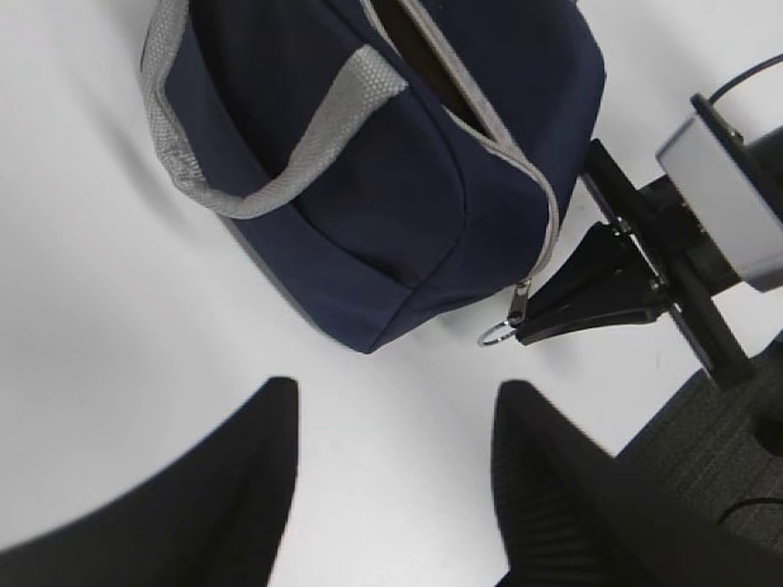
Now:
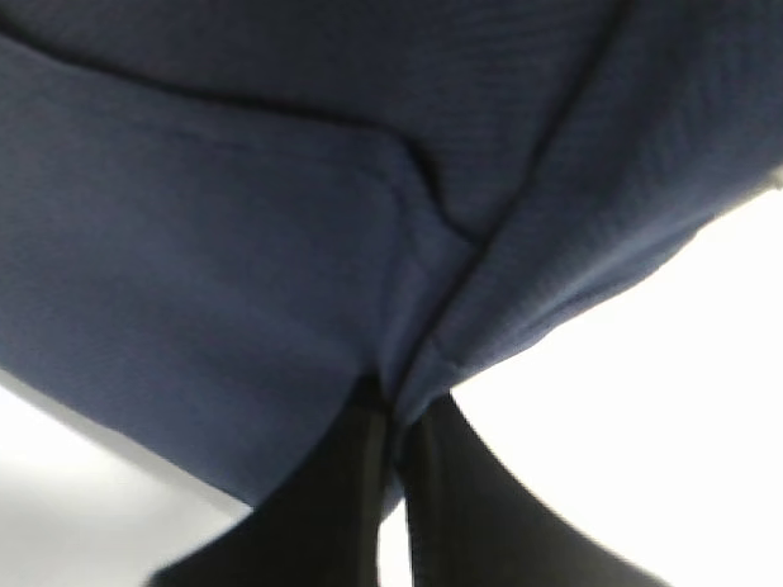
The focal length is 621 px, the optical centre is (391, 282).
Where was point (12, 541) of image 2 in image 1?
[252, 312]
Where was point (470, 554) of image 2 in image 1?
on the gripper
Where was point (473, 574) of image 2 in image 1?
on the gripper
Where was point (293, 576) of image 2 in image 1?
on the gripper
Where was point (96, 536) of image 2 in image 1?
[282, 322]
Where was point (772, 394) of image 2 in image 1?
[626, 381]
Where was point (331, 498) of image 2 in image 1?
on the gripper
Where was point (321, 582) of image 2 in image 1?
on the gripper
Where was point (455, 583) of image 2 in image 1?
on the gripper
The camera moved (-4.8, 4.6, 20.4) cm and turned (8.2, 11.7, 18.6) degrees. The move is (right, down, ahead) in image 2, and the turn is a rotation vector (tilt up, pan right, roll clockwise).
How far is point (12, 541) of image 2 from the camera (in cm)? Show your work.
Match in image 1: (252, 312)
Lens distortion: small
Corrected for the turn = (252, 312) rotated by (-8.2, -11.7, -18.6) degrees = (142, 475)
Parallax in x = 142 - 12 = 130 px
Pixels from centre = 142 - 391 = -249 px
Depth = (focal length * move right - pixels from centre * move ahead) / parallax = (621 * (-4.8) - (-249) * 20.4) / 130 = (-2980.8 - (-5079.6)) / 130 = 2098.8 / 130 = 16.1 cm
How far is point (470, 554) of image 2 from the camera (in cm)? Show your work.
Match in image 1: it moves with the camera, so can't triangulate
Depth by eye ≈ 6.3 cm
